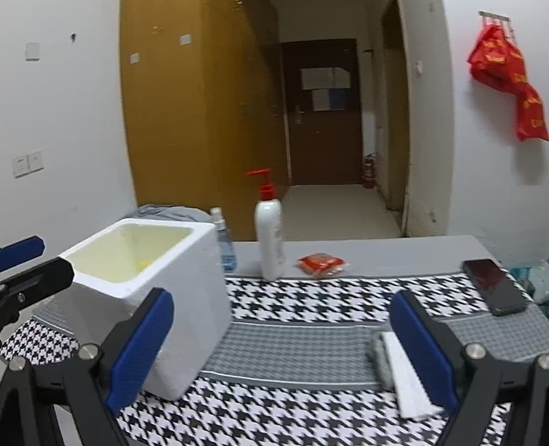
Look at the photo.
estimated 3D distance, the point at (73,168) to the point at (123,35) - 905 millimeters.
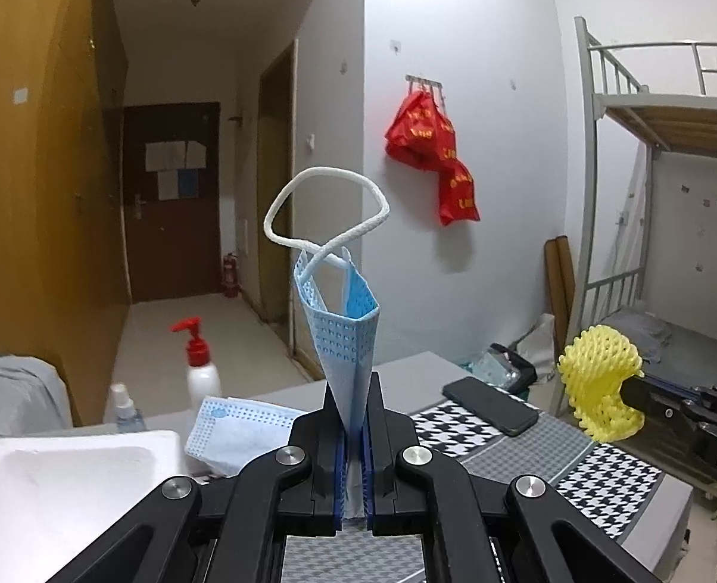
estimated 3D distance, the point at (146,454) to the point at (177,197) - 3705 millimeters.
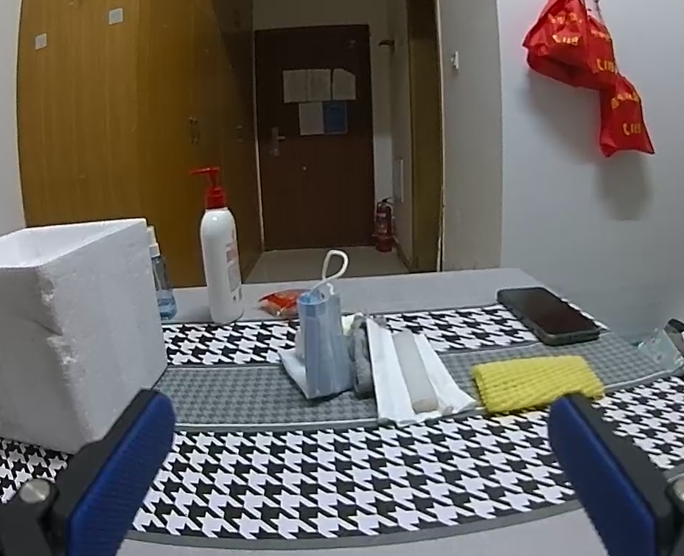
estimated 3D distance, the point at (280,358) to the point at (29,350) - 250 millimeters.
